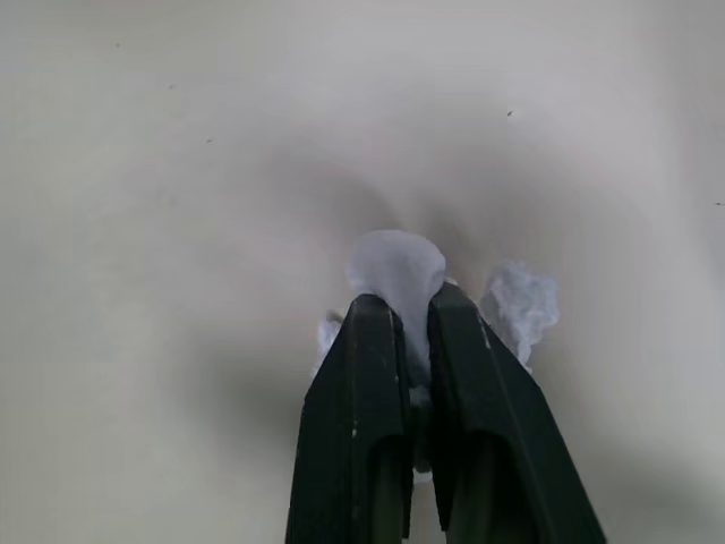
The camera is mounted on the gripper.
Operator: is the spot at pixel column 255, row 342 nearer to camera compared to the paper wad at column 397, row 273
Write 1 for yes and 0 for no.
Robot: 0
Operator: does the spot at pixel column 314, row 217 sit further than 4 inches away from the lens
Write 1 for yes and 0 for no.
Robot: 1
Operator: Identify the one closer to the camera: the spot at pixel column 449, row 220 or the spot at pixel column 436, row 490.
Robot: spot at pixel column 436, row 490
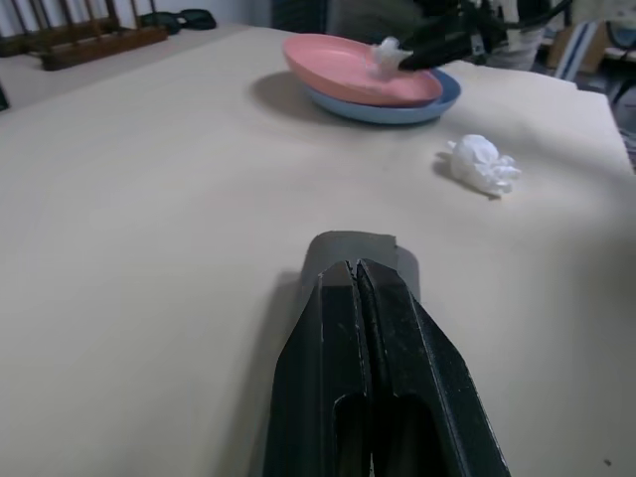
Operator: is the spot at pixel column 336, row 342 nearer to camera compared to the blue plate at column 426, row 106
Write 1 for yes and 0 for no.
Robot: 1
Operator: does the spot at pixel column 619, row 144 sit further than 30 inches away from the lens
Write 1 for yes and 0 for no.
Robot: 0
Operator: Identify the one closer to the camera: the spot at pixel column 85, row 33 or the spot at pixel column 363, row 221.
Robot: spot at pixel column 363, row 221
